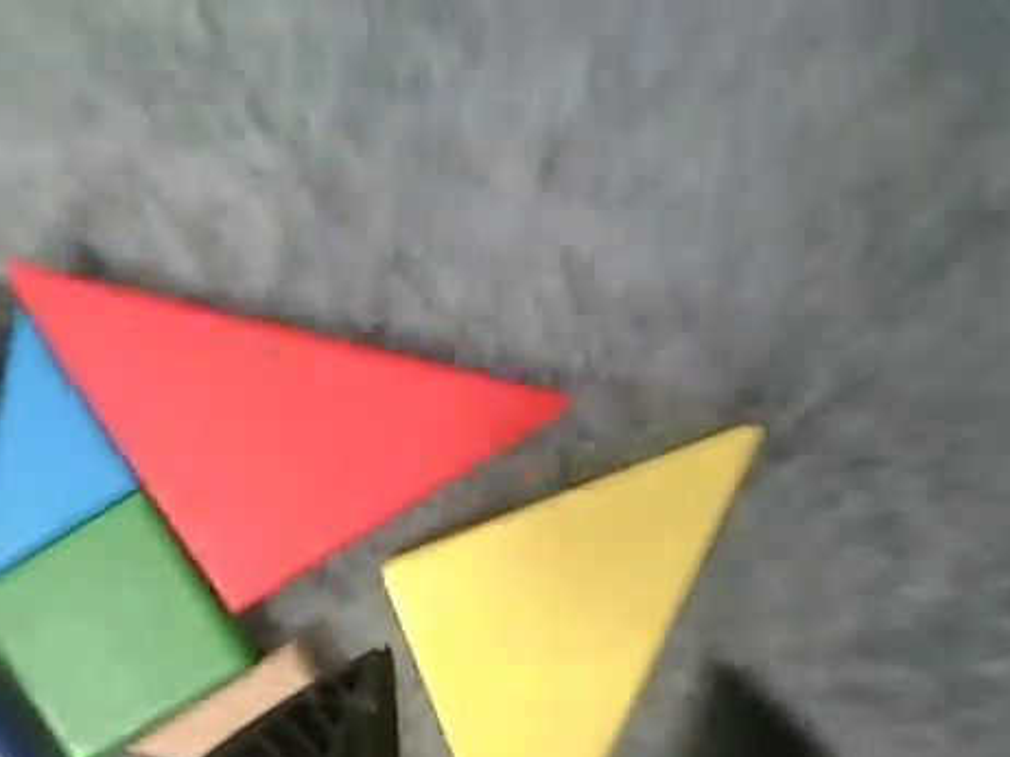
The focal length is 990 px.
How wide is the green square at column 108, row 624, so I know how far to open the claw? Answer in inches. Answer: Around 1.4 inches
